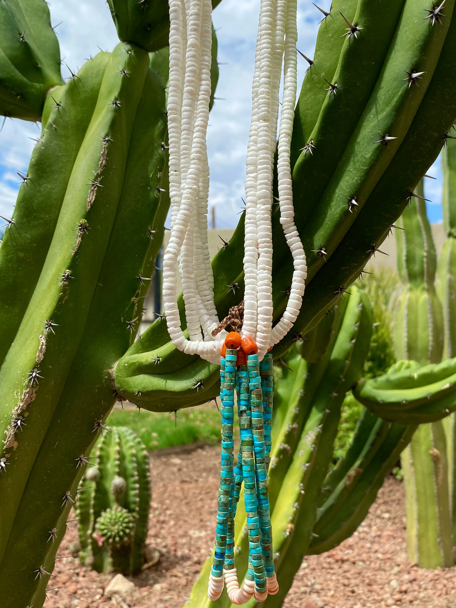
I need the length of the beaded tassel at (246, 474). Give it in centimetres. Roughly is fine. 12 centimetres.
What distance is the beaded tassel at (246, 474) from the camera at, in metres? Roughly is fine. 0.35 metres.
